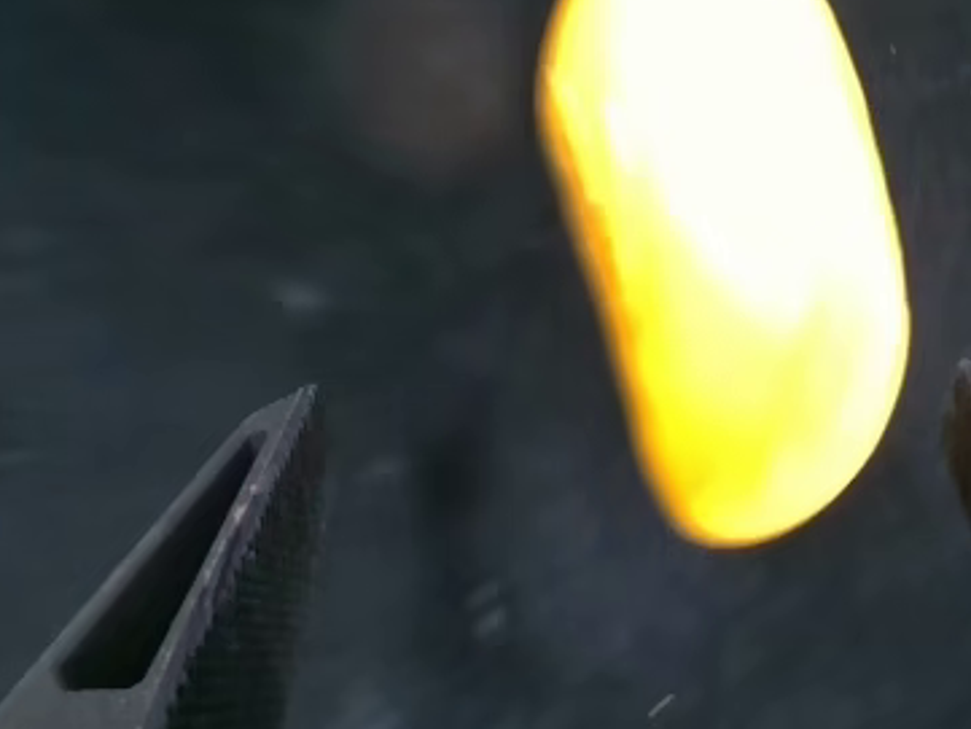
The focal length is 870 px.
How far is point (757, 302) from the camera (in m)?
0.15
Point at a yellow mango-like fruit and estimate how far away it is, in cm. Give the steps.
Pixel: (700, 100)
Edge pixels: (587, 277), (883, 186)
Span in the image = √((883 - 587)² + (277 - 186)²) = 310 px
Actual span ≈ 5.5 cm
Depth = focal length × actual span / span in the image = 870 × 5.5 / 310 = 15.4 cm
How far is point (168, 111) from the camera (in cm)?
16.2
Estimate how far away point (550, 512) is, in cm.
17.8
